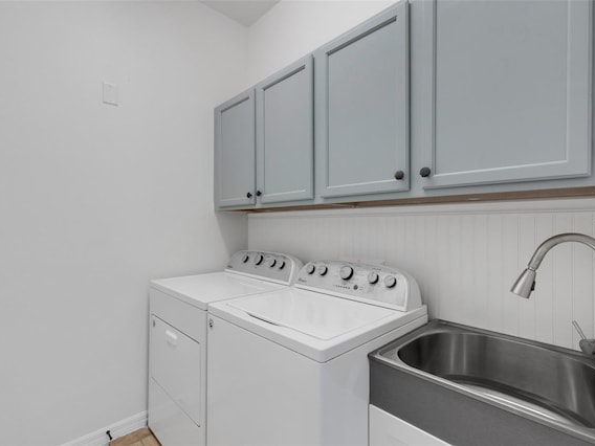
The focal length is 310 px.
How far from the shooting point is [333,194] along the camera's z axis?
1390mm

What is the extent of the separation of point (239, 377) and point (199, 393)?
36cm

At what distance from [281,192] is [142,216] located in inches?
35.4

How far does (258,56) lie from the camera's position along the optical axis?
7.72 ft

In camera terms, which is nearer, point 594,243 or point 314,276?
point 594,243

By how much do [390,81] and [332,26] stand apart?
91 centimetres

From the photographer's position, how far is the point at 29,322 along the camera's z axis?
1.56 metres

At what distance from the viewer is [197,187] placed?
214 centimetres

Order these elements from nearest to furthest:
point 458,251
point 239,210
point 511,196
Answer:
point 511,196
point 458,251
point 239,210

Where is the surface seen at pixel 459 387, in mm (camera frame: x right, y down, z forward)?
(440, 448, 851)

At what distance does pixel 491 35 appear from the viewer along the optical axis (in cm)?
93

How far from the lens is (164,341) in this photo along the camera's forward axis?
171 centimetres

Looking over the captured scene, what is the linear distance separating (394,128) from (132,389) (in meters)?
2.03

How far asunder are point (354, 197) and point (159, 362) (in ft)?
4.67

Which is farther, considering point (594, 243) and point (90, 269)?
point (90, 269)

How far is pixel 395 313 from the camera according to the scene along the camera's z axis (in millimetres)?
1235

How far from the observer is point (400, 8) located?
1.13m

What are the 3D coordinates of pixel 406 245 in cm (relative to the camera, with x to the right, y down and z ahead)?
(52, 11, 149)

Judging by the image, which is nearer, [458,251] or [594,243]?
[594,243]

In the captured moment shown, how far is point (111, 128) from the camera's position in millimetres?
1796

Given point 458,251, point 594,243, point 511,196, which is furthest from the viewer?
point 458,251

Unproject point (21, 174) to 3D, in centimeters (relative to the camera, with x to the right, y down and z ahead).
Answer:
(-134, -24, 153)

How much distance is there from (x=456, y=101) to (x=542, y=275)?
698mm
